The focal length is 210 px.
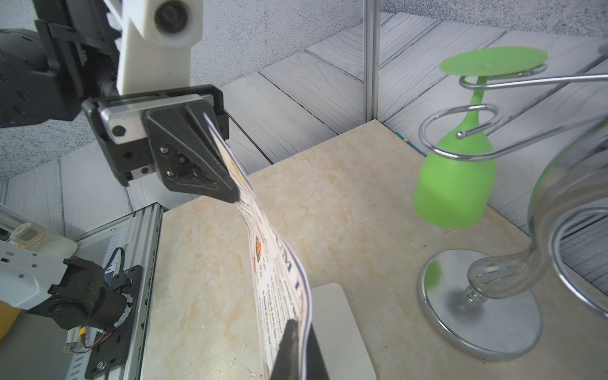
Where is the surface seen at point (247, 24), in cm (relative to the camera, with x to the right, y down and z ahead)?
(-11.3, -35.5, 45.6)

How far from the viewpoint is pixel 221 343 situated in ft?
1.210

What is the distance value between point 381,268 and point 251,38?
0.526m

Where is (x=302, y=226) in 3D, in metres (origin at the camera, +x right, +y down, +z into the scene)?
(0.005, 0.052, 0.476)

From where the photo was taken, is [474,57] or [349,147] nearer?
[474,57]

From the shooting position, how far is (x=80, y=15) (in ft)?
0.517

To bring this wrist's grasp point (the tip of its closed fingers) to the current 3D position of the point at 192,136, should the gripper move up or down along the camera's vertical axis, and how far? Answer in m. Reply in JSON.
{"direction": "up", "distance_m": 0.093}

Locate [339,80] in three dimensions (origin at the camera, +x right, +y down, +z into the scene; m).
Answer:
(0.110, -0.317, 0.594)

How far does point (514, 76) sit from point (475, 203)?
119mm

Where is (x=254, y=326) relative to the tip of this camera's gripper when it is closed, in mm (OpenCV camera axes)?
(-81, 152, 278)

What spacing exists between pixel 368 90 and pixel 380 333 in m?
0.579

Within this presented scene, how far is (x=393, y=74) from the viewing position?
1.780 feet

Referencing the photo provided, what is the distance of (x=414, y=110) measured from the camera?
0.525 metres

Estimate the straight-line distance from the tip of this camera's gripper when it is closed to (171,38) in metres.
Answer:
0.159

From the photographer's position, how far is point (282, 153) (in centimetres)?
67.4

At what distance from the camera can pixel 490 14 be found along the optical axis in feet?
1.059

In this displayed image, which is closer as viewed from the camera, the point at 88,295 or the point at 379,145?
the point at 88,295

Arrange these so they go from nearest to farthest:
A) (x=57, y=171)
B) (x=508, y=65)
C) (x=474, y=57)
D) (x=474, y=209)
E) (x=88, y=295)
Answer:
(x=508, y=65)
(x=474, y=57)
(x=474, y=209)
(x=88, y=295)
(x=57, y=171)

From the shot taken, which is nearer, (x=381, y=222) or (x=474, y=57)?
(x=474, y=57)

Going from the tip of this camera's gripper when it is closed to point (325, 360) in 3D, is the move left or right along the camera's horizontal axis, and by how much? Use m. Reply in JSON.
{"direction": "right", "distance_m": 0.037}

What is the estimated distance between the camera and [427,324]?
0.319m

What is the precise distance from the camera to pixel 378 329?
32.9 centimetres

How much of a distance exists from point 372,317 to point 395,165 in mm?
334

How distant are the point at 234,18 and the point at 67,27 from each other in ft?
1.202

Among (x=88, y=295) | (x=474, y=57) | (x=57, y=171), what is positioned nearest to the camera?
(x=474, y=57)

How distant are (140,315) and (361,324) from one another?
0.436 metres

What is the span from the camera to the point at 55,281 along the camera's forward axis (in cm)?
33.4
